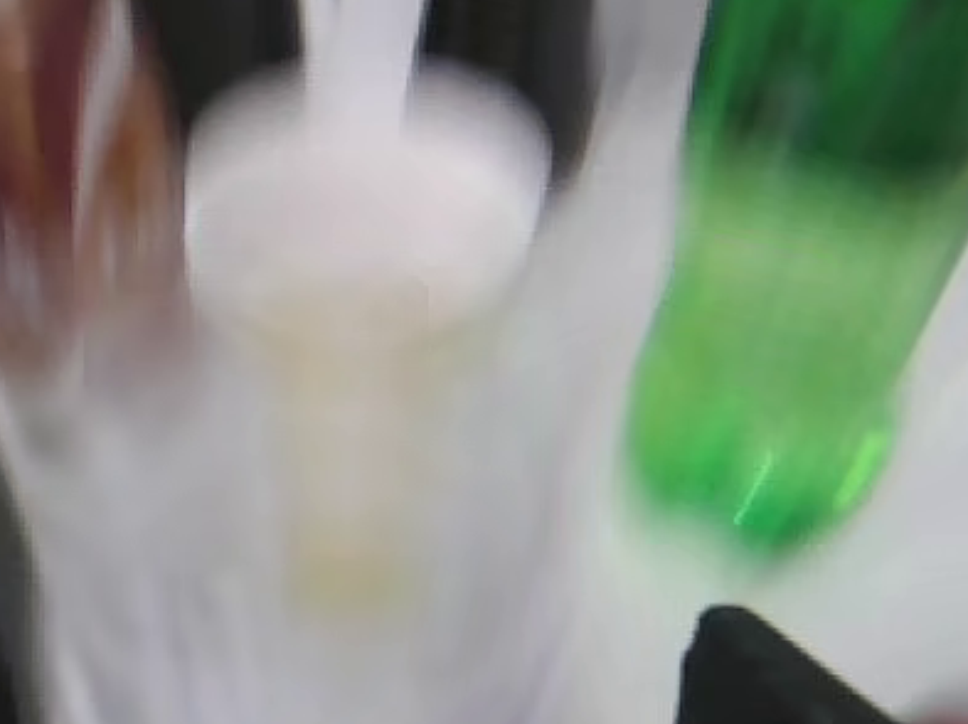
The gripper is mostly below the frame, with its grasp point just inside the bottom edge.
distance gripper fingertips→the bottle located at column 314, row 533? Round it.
about 0.20 meters
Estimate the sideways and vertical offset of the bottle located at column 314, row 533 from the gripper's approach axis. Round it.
0.01 meters to the left / 0.08 meters down
